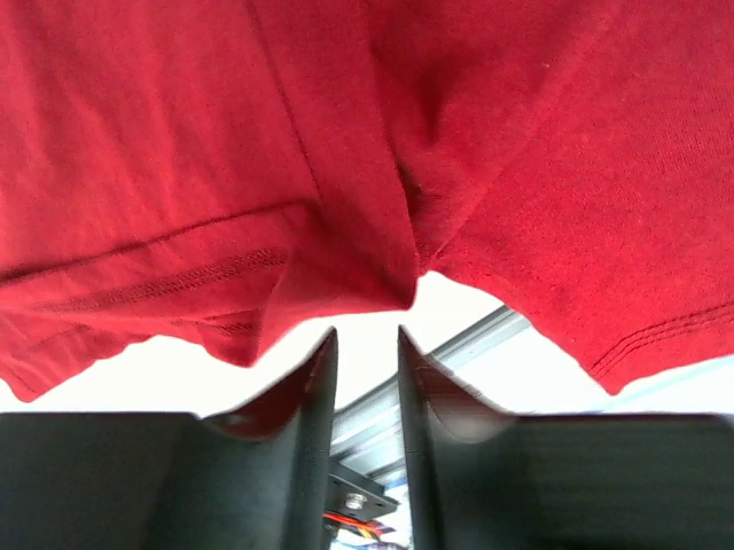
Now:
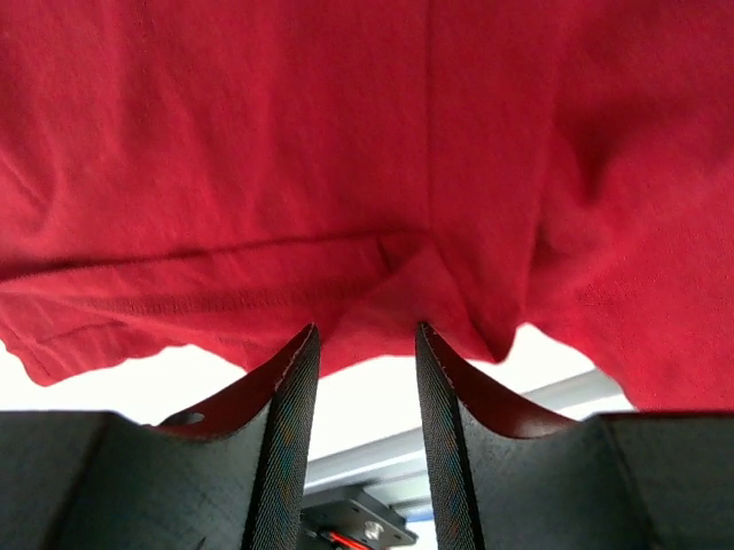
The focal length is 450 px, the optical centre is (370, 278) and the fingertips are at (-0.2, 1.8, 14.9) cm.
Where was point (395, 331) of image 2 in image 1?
[320, 294]
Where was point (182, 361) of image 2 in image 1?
[149, 354]
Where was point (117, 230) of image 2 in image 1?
[59, 234]
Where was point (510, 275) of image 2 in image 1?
[396, 224]
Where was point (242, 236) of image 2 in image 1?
[169, 224]
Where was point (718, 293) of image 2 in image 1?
[582, 218]
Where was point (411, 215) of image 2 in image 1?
[300, 181]
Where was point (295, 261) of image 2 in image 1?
[218, 240]
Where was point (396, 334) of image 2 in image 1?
[321, 295]
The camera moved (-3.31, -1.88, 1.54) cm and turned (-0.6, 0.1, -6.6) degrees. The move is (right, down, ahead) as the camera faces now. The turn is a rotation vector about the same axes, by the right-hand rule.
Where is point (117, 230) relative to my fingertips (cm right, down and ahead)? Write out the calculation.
Match in image 1: (59, 234)
Lens distortion: small
Without the rotation = (59, 234) rotated by (0.6, -0.1, 6.6) degrees = (65, 194)
Disparity in x = 65 - 117 = -52 px
Pixels from centre = 65 - 370 = -305 px
Depth = (focal length × move right - pixels from centre × move ahead) / disparity = (450 × (-3.31) - (-305) × 1.54) / (-52) = (-1489.5 - (-469.7)) / (-52) = -1019.8 / (-52) = 19.6 cm
Right of the camera ≈ -11.2 cm
Down from the camera ≈ -2.1 cm
Offset = (right, down, depth) - fingertips = (-11.2, -2.1, 19.6) - (-0.2, 1.8, 14.9) = (-11.0, -3.9, 4.7) cm
Would the fingertips close on that exact spot? no
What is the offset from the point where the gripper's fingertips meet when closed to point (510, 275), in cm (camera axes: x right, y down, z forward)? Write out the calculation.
Match in image 1: (396, 224)
Lens distortion: small
Without the rotation = (396, 224) rotated by (0.6, -0.1, 6.6) degrees = (402, 223)
Disparity in x = 402 - 510 = -108 px
Pixels from centre = 402 - 370 = 32 px
Depth = (focal length × move right - pixels from centre × move ahead) / disparity = (450 × (-3.31) - 32 × 1.54) / (-108) = (-1489.5 - 49.28) / (-108) = -1538.78 / (-108) = 14.2 cm
Right of the camera = (x - centre x) × depth / focal length = (510 - 370) × 14.2 / 450 = 4.4 cm
Down from the camera = (y - centre y) × depth / focal length = (275 - 278) × 14.2 / 450 = -0.1 cm
Offset = (right, down, depth) - fingertips = (4.4, -0.1, 14.2) - (-0.2, 1.8, 14.9) = (4.6, -1.9, -0.7) cm
Would the fingertips close on that exact spot? maybe
